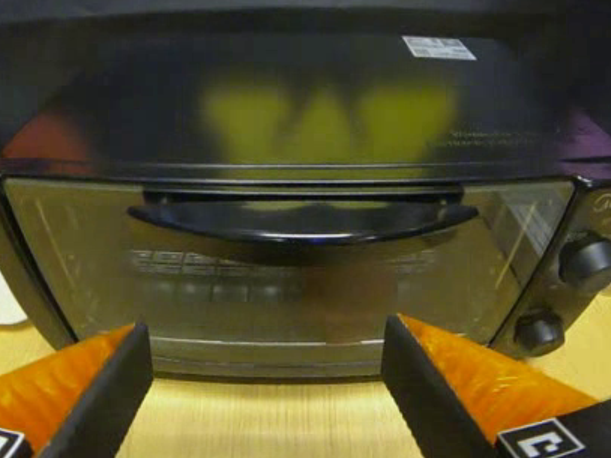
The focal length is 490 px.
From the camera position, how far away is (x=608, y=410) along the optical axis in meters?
0.083

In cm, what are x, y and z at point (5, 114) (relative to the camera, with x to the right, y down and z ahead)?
(-35.7, -13.7, 47.4)

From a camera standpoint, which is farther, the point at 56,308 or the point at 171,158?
the point at 56,308

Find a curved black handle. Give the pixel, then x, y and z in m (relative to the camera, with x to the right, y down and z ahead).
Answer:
(300, 219), at (-0.002, -0.004, 0.178)

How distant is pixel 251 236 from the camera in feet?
0.575

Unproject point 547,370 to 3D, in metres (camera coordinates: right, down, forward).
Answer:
(0.173, 0.125, 0.305)

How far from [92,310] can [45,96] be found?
36.3 cm

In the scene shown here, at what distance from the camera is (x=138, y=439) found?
0.263 metres

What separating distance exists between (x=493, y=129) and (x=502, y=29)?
0.370 metres

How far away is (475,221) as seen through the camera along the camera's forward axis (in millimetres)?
195

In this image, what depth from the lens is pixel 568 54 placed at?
1.690 feet

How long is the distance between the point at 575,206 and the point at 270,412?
0.724 feet

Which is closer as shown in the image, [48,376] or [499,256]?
[48,376]

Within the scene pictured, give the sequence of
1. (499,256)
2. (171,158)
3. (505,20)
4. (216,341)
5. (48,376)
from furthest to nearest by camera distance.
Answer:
1. (505,20)
2. (216,341)
3. (499,256)
4. (171,158)
5. (48,376)

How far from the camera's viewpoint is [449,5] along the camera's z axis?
0.458m

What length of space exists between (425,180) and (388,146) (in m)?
0.029

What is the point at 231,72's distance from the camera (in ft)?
0.860

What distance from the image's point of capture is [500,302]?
9.58 inches
